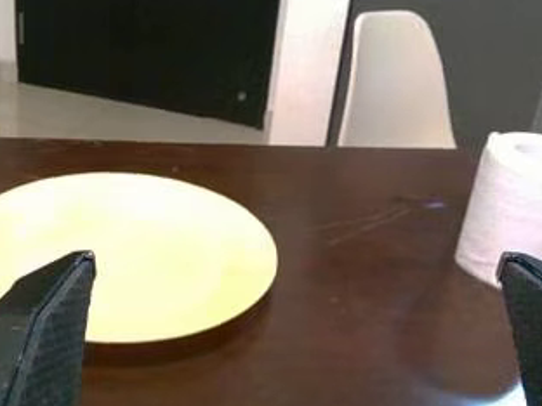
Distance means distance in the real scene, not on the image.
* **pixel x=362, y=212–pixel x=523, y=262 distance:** 49.0 cm
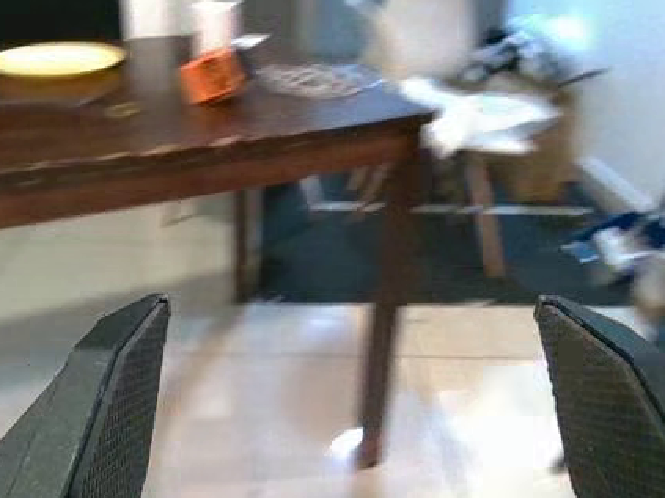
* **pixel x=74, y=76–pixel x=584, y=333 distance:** 90.6 cm
